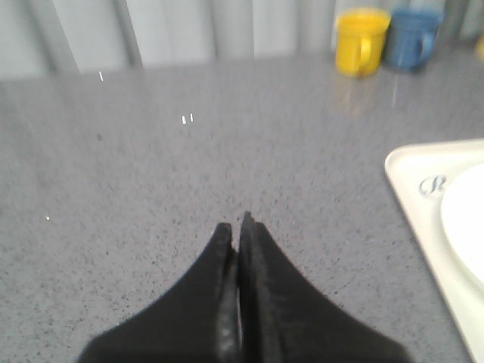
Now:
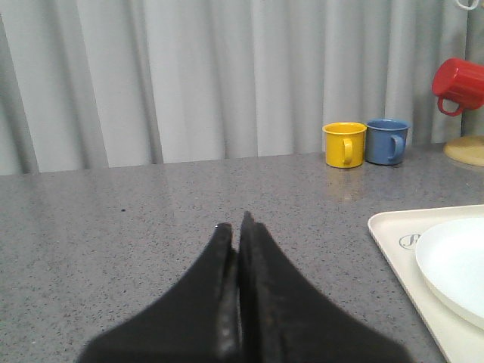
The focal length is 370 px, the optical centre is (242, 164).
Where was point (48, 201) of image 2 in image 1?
[13, 122]
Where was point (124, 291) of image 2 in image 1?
[106, 253]
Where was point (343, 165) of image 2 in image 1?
[357, 73]
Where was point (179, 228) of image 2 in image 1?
[165, 163]
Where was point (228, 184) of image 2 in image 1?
[220, 100]
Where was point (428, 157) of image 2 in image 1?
[456, 59]
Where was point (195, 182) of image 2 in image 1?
[182, 96]
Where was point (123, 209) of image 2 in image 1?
[99, 136]
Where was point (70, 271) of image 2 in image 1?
[44, 224]
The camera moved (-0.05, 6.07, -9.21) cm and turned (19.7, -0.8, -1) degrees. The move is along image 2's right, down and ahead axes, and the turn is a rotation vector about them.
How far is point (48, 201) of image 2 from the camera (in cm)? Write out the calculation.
Same point in image 1: (13, 122)
Lens distortion: small
Without the rotation = (13, 122) rotated by (-19.7, 0.8, 1) degrees = (16, 247)
Shift in y = 247 - 201 = 46 px
Pixels from centre = 247 - 164 = 83 px
Depth = (focal length * move down - pixels from centre * move ahead) / shift = (370 * 6.07 - 83 * (-9.21)) / 46 = (2245.9 - (-764.43)) / 46 = 3010.33 / 46 = 65.4 cm
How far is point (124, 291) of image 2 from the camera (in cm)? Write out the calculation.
Same point in image 1: (106, 253)
Lens distortion: small
Without the rotation = (106, 253) rotated by (-19.7, 0.8, 1) degrees = (88, 402)
Shift in y = 402 - 291 = 111 px
Pixels from centre = 402 - 164 = 238 px
Depth = (focal length * move down - pixels from centre * move ahead) / shift = (370 * 6.07 - 238 * (-9.21)) / 111 = (2245.9 - (-2191.98)) / 111 = 4437.88 / 111 = 40.0 cm
